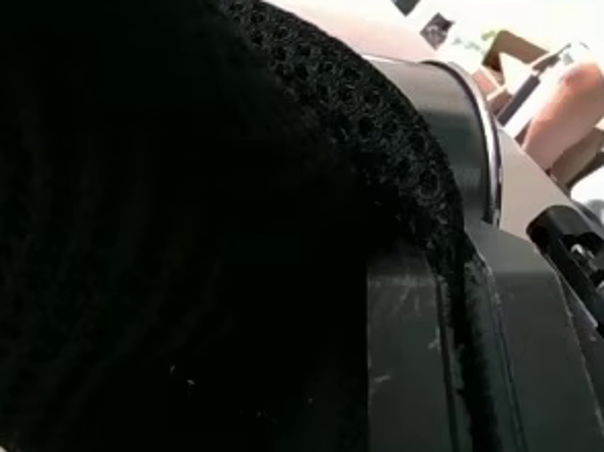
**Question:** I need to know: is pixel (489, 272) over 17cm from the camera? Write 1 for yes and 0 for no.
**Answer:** 0

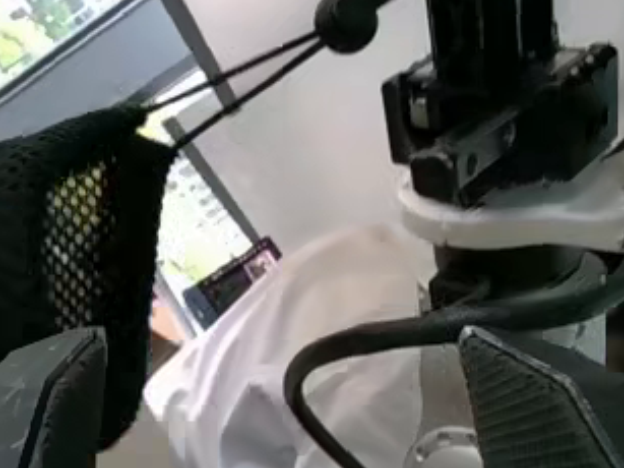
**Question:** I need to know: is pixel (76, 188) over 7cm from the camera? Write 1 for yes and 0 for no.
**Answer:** 1

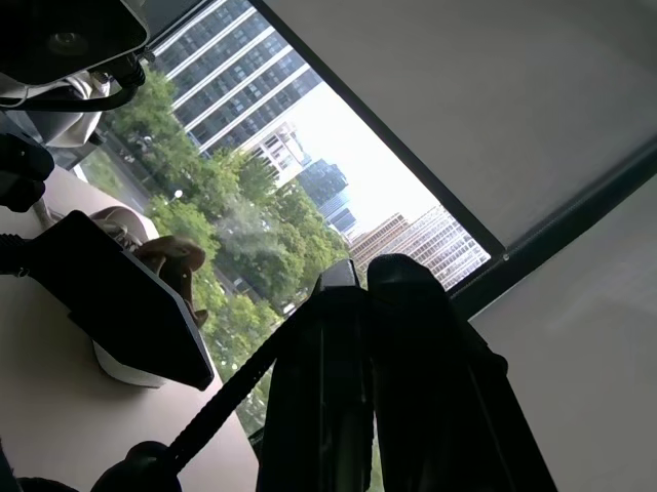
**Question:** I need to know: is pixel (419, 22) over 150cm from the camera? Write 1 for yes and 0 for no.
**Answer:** 0

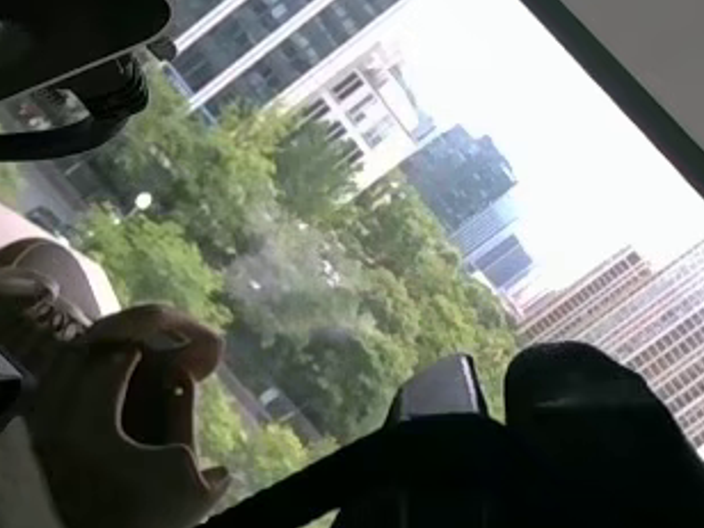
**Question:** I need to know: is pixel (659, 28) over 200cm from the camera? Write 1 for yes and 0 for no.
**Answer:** 0

